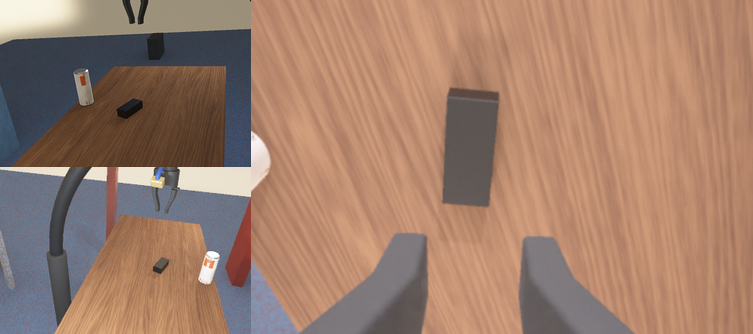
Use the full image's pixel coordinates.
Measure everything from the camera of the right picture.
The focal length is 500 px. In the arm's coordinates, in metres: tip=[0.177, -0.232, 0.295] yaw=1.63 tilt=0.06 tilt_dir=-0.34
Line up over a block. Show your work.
Block: pixel (469, 146)
Going straight down, the gripper lands at: (487, 57)
Offset right in the image ≈ -0.012 m
Offset up in the image ≈ -0.062 m
Image right, in the arm's axes = (cos(yaw), sin(yaw)) = (cos(1.63), sin(1.63)) = (-0.059, 0.998)
Image up, in the arm's axes = (-sin(yaw), cos(yaw)) = (-0.998, -0.059)
Move = offset right · image right + offset up · image up = -0.012 · (-0.059, 0.998) + (-0.062) · (-0.998, -0.059) = (0.063, -0.008) m
Goal = tip + move = (0.177, -0.232) + (0.063, -0.008) = (0.240, -0.240) m
Distance to move = √(0.063² + (-0.008)²) = 0.064 m
Lined up before the move (within 0.02 m)? 0.064 ≥ 0.02, so no
